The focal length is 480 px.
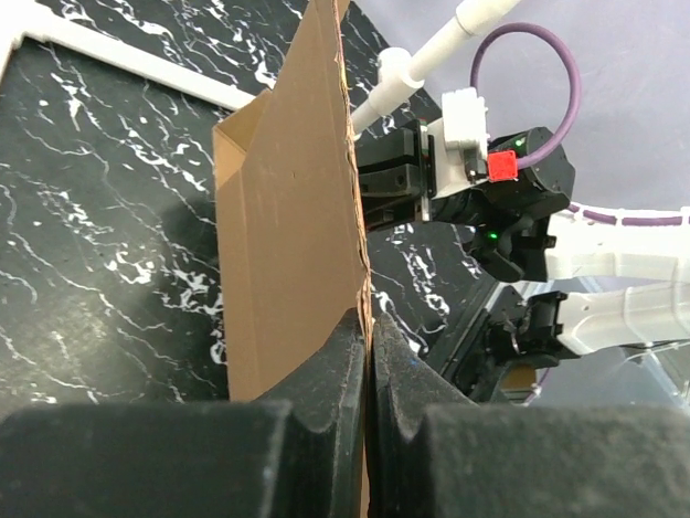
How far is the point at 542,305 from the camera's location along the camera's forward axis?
1.975 ft

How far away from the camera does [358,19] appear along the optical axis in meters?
0.748

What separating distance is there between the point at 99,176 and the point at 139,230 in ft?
0.217

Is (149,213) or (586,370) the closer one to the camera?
(149,213)

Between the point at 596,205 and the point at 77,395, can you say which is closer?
the point at 77,395

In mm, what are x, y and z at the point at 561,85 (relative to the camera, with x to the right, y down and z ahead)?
(317, -254, 677)

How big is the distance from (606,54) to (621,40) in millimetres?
25

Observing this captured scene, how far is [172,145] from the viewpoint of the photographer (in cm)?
54.6

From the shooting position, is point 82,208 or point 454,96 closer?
point 454,96

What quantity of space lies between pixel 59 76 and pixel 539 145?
0.477m

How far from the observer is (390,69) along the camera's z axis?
1.702 feet

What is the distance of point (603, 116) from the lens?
0.671 metres

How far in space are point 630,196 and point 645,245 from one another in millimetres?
395

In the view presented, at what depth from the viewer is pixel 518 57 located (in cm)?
68.9

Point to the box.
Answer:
(287, 247)

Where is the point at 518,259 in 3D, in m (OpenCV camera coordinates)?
(0.167, 0.000, 0.448)

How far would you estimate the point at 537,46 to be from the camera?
0.663 meters

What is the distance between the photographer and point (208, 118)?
0.575 meters
